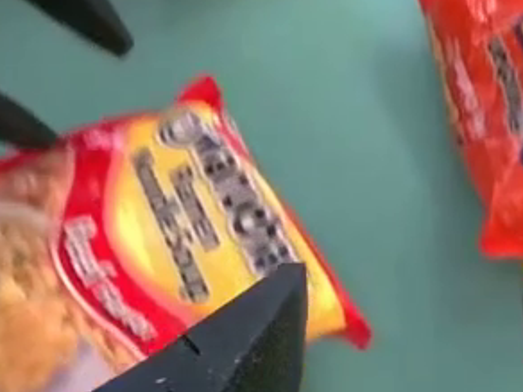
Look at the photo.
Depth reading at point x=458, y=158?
22.6 cm
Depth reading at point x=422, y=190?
22.2 cm
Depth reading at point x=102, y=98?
28.5 cm
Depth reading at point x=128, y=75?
29.0 cm
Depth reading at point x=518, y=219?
17.6 cm
